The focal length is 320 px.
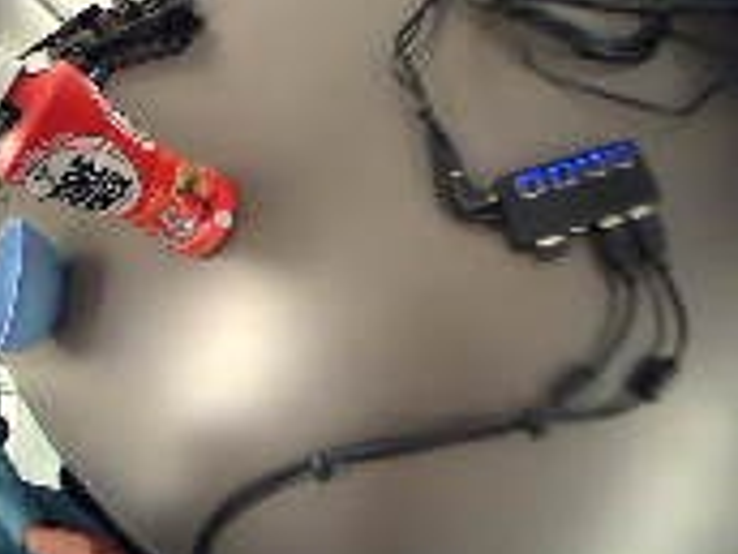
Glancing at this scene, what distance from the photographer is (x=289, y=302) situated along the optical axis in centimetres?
19.9

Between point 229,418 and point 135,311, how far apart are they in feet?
0.418

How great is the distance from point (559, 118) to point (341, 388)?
20.9cm

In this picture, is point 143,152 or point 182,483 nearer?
point 143,152

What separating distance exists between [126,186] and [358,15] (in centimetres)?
24.7

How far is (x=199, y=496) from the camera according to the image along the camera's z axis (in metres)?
0.187

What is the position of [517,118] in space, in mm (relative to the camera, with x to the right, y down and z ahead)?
(96, -96, 179)

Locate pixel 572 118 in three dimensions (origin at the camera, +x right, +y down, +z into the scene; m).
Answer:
(0.131, -0.094, 0.169)

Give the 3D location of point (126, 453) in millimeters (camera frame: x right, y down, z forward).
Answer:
(-192, 156, 209)

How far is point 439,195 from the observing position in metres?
0.185

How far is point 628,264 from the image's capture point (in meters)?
0.139

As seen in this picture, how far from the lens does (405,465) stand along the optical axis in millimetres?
162

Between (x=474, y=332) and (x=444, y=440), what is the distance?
56 mm

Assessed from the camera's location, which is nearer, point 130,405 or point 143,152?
point 143,152

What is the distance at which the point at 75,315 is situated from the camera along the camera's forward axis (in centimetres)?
25.5

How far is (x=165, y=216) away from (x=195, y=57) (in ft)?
0.848

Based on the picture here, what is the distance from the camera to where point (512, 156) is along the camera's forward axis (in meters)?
0.176

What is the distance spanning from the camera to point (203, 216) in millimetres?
196

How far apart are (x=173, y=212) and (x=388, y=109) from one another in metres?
0.161

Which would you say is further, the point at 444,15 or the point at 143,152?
the point at 444,15

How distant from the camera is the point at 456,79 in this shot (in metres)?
0.193
